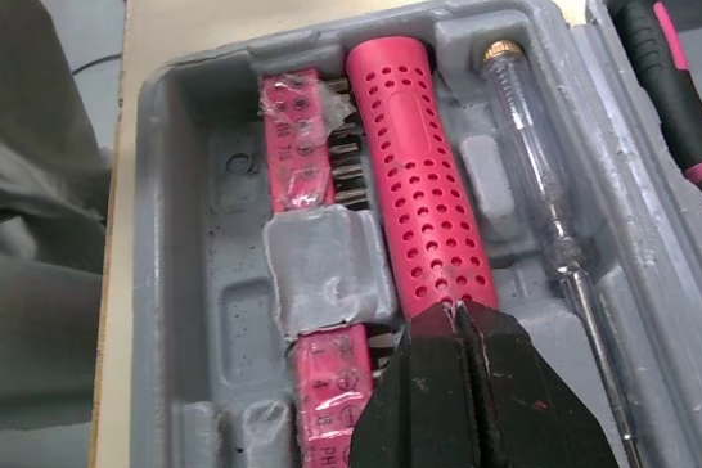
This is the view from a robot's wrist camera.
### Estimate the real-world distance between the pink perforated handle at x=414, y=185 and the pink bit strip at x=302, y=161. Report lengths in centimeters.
3.0 cm

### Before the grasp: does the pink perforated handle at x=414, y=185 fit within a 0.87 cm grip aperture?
nope

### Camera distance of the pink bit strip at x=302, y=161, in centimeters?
13.0 cm

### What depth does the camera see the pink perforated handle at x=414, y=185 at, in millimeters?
124 mm

